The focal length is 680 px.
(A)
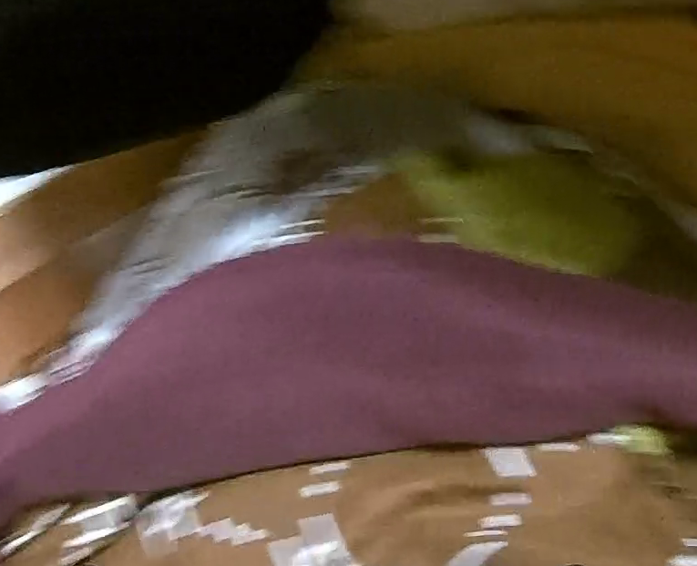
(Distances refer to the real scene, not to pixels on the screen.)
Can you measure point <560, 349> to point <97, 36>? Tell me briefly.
Straight line: 8.3 inches.
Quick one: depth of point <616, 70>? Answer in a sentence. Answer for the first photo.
Its depth is about 13.2 inches.
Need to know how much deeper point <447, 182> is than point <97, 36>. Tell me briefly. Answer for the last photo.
About 6.2 inches.
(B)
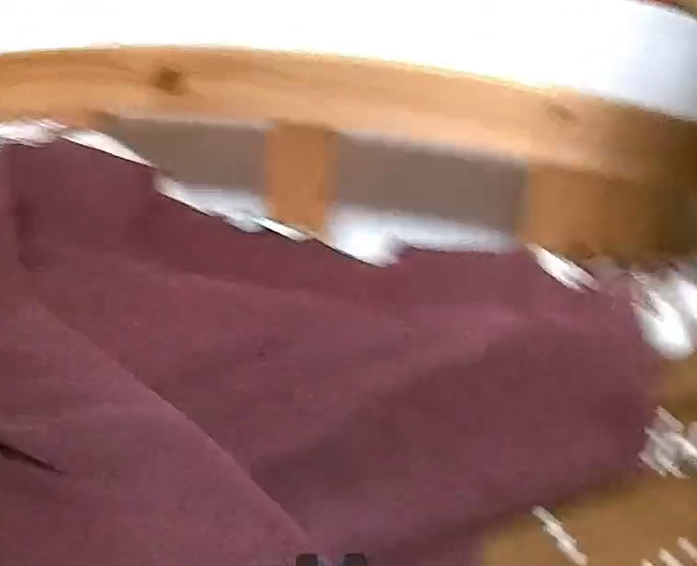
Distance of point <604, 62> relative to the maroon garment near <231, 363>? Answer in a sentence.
My estimate is 14.9 inches.
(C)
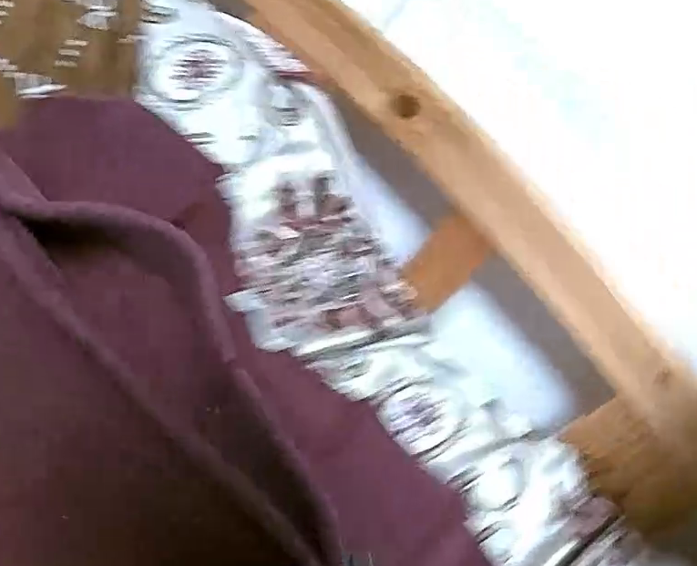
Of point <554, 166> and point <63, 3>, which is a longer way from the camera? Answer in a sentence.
That's point <554, 166>.
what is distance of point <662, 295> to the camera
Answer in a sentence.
Point <662, 295> sits about 20.5 inches away.
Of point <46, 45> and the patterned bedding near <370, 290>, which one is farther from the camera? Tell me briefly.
The patterned bedding near <370, 290>.
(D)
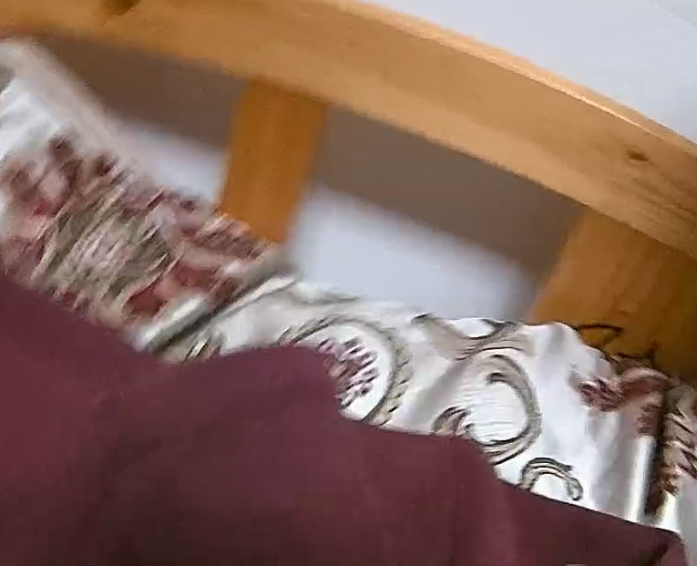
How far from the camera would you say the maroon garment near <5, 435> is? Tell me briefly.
About 8.0 inches from the camera.
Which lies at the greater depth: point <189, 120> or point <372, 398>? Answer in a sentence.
It's point <189, 120>.
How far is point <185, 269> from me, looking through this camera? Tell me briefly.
Approximately 13.1 inches.
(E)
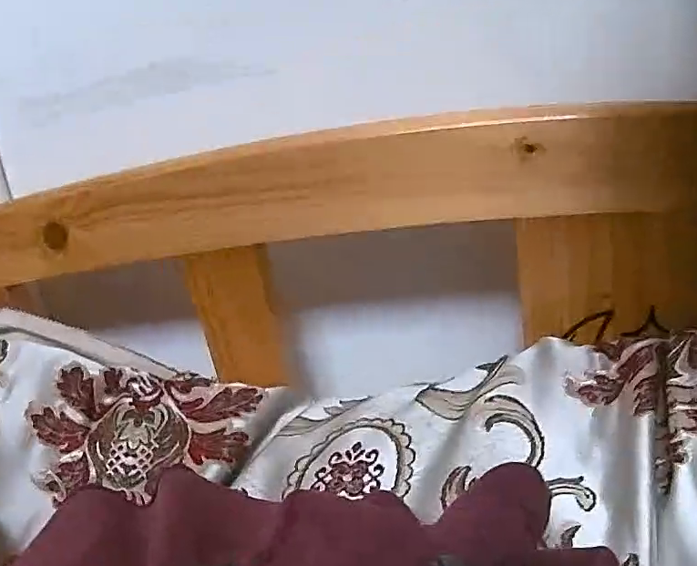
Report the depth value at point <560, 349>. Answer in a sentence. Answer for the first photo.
I'd say 10.6 inches.
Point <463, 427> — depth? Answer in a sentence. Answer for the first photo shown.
It's roughly 10.6 inches from the lens.
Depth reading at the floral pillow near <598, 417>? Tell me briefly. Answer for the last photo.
Depth: 11.5 inches.
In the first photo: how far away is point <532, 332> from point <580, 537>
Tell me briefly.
Roughly 3.5 inches in a straight line.
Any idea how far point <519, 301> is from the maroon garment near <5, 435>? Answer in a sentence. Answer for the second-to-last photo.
That's roughly 12.3 inches.
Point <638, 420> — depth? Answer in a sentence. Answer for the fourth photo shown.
It's roughly 11.4 inches from the lens.
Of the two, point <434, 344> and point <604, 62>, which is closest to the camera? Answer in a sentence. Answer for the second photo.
Point <434, 344> is the nearer one.
